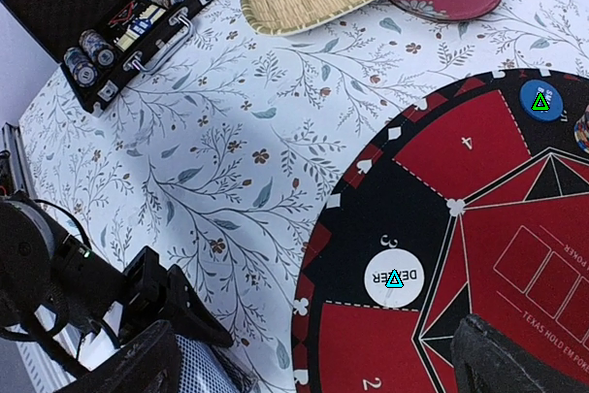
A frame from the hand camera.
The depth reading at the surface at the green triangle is 26.6 cm.
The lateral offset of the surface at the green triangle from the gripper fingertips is 22.4 cm right.
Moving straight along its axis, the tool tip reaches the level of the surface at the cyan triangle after 12.3 cm.
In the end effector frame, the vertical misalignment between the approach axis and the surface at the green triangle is 3.6 cm up.
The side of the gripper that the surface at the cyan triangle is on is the right.
